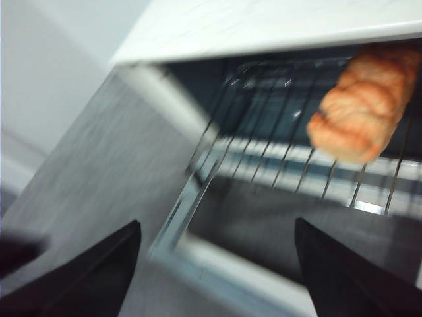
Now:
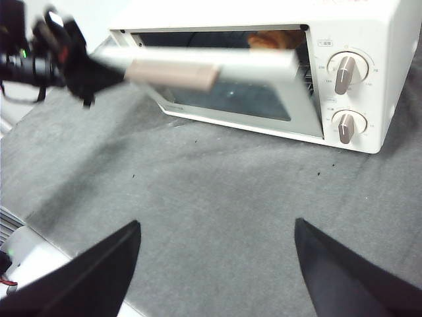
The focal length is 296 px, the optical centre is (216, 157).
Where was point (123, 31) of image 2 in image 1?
[135, 64]
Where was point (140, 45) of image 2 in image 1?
[161, 78]
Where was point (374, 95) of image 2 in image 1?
out of view
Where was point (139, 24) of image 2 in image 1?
[156, 54]
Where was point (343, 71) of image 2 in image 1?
out of view
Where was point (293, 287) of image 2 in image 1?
out of view
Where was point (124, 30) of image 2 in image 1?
[135, 62]
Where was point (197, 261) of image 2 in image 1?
out of view
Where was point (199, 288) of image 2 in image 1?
out of view
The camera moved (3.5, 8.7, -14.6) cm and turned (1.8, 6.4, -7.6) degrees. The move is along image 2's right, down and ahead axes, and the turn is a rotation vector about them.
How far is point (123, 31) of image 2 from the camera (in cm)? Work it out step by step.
Match in image 1: (135, 64)
Lens distortion: small
Without the rotation = (135, 64) rotated by (-1.8, -6.4, 7.6) degrees = (112, 59)
Shift in y = 59 - 31 = 28 px
Pixels from centre = 59 - 157 = -98 px
Depth = (focal length * move down - pixels from centre * move ahead) / shift = (296 * 8.7 - (-98) * (-14.6)) / 28 = (2575.2 - 1430.8) / 28 = 1144.4 / 28 = 40.9 cm
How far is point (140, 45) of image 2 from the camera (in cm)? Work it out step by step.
Match in image 1: (161, 78)
Lens distortion: small
Without the rotation = (161, 78) rotated by (-1.8, -6.4, 7.6) degrees = (137, 77)
Shift in y = 77 - 45 = 32 px
Pixels from centre = 77 - 157 = -80 px
Depth = (focal length * move down - pixels from centre * move ahead) / shift = (296 * 8.7 - (-80) * (-14.6)) / 32 = (2575.2 - 1168) / 32 = 1407.2 / 32 = 44.0 cm
